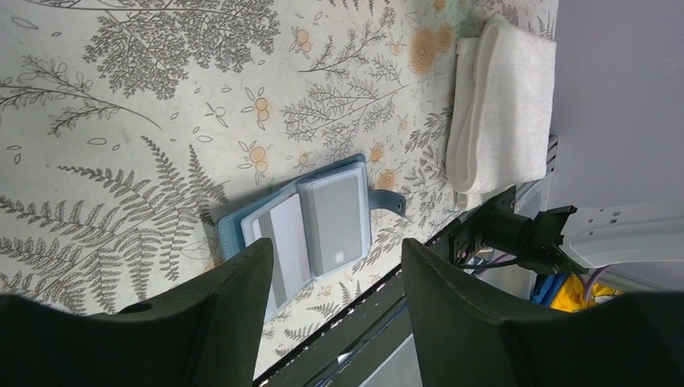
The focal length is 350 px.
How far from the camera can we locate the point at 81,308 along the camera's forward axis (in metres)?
0.204

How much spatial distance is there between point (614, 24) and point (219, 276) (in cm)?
74.3

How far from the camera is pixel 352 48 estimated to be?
29.4 centimetres

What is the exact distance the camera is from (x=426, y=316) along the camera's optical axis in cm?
10.8

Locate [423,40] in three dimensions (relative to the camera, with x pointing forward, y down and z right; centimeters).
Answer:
(35.5, -16.1, 8.2)

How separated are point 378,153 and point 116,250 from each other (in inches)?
9.33

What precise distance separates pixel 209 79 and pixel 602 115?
2.330 feet

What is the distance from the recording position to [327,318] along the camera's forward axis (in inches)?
14.26

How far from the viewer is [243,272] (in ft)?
0.336

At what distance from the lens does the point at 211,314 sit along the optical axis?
0.078 m

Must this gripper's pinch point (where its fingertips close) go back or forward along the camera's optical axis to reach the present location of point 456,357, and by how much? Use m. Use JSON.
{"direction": "back", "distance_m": 0.069}

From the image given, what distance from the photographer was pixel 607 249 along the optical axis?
0.376m

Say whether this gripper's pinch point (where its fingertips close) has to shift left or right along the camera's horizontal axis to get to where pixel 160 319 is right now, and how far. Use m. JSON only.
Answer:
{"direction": "left", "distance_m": 0.029}

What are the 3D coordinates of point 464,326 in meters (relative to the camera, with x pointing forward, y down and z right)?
(0.076, 0.028, 0.026)

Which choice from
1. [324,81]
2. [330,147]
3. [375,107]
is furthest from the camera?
[375,107]

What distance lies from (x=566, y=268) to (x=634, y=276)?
0.433 m

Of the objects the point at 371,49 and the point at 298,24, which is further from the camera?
the point at 371,49

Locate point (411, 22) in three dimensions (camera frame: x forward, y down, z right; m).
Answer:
(0.336, -0.170, 0.066)

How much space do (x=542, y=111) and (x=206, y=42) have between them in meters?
0.446

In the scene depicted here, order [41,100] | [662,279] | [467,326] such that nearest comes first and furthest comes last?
[467,326], [41,100], [662,279]

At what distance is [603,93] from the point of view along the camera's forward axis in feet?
2.039

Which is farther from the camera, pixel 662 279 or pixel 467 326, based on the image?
pixel 662 279

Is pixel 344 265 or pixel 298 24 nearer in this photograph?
pixel 298 24

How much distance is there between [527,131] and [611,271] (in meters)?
0.508

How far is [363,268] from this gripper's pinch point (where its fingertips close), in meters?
0.241

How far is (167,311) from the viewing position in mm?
68

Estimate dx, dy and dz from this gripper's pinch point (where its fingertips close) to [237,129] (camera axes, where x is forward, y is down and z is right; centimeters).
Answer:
(9.4, -6.6, -7.2)
